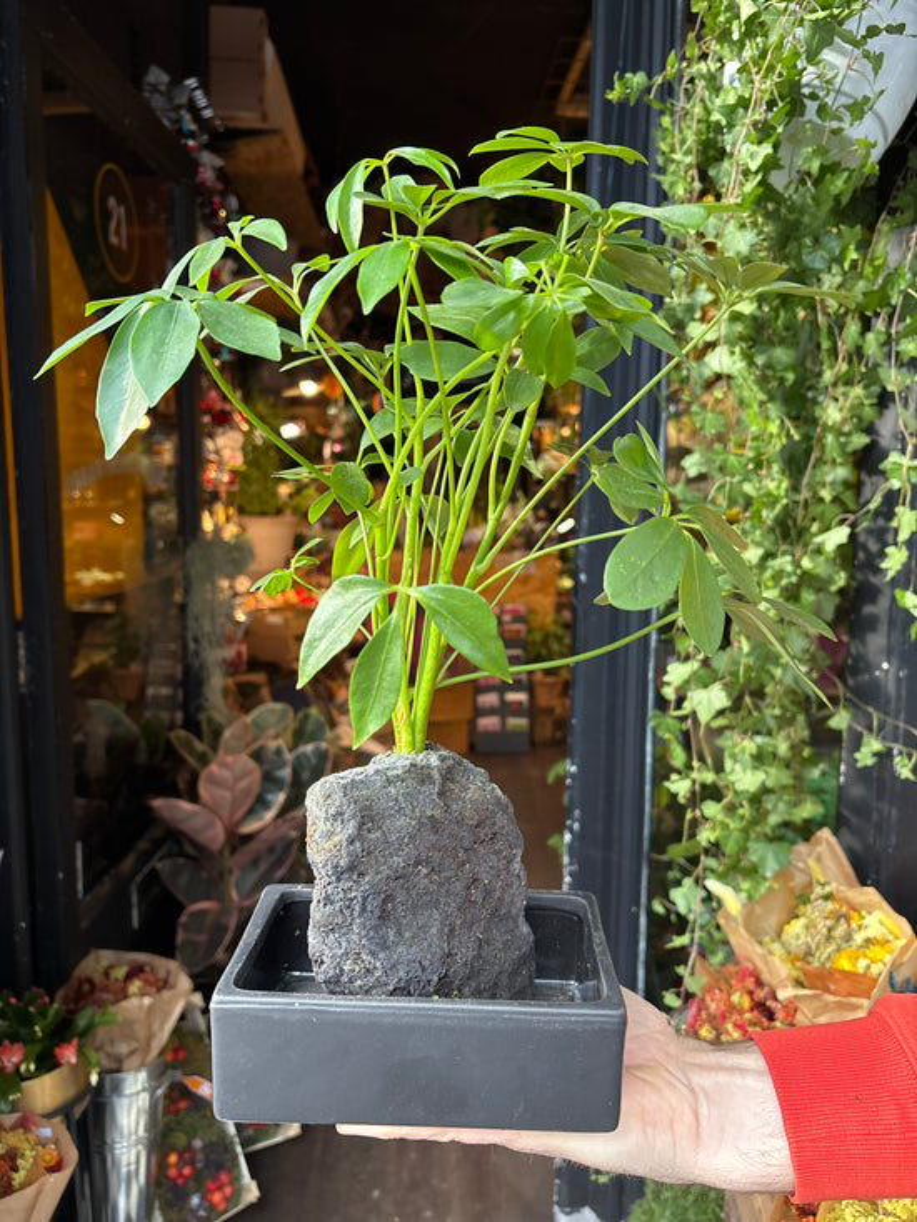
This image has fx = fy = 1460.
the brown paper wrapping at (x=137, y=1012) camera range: 167 centimeters
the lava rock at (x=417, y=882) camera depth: 78 centimeters
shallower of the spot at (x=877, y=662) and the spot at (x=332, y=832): the spot at (x=332, y=832)
